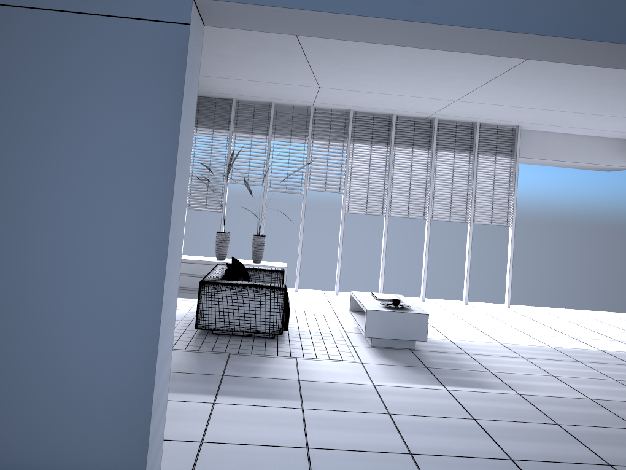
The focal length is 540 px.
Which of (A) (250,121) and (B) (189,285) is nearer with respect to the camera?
(B) (189,285)

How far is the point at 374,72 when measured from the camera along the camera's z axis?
635 cm

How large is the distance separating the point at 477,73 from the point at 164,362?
4964mm

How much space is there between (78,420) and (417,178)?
23.9ft

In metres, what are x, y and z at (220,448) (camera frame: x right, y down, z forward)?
(-0.51, 1.18, 3.15)

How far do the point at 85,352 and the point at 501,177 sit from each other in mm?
7973

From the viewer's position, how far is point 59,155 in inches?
101

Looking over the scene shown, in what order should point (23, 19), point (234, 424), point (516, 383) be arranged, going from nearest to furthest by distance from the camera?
point (23, 19) < point (234, 424) < point (516, 383)

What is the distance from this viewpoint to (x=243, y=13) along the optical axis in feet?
7.71

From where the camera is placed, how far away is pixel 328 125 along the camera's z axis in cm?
893

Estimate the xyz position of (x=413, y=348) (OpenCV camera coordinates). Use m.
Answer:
(1.05, 1.17, 5.79)

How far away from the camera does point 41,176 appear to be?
257 centimetres

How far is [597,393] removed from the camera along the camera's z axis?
4805 mm

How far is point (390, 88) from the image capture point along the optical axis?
23.2 feet

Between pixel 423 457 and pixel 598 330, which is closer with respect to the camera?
pixel 423 457

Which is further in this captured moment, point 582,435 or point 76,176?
point 582,435

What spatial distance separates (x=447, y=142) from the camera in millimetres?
9062

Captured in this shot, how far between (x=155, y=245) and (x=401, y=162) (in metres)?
6.90

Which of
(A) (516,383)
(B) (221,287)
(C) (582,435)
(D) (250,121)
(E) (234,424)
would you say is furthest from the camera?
(D) (250,121)

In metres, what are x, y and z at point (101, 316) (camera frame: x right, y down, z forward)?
(-1.00, 0.38, 2.62)

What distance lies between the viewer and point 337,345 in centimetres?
566

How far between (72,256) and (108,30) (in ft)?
3.62

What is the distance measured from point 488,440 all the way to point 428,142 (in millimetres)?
6219
